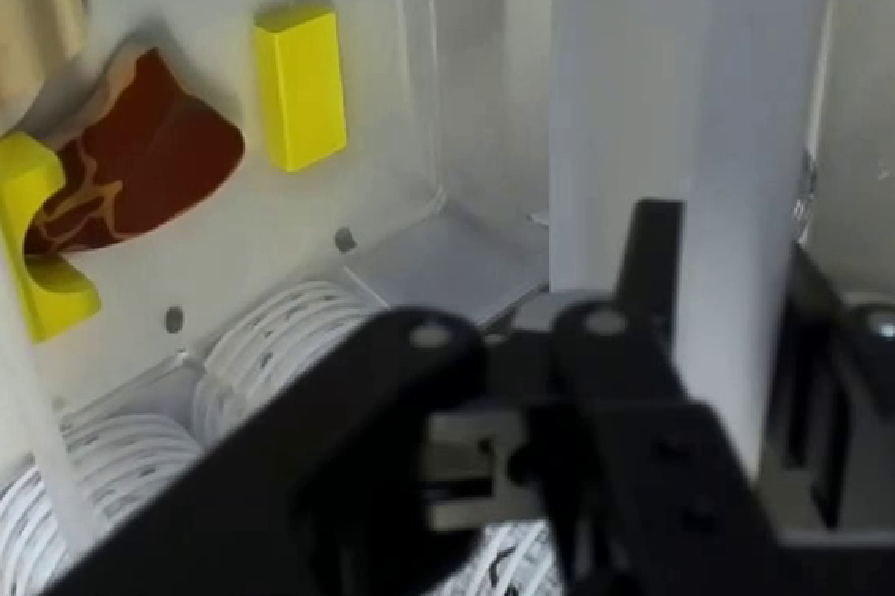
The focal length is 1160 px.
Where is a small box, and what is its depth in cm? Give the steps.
Position in the image: (302, 95)
Endpoints: (293, 7), (307, 164)
Apparent size = sqrt((307 - 293)^2 + (164 - 7)^2) = 158 px
Physical size ≈ 6.2 cm
Depth = focal length * physical size / apparent size = 1160 * 6.2 / 158 = 45.5 cm
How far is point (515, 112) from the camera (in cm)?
56.5
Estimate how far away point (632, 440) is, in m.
0.10
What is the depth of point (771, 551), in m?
0.09
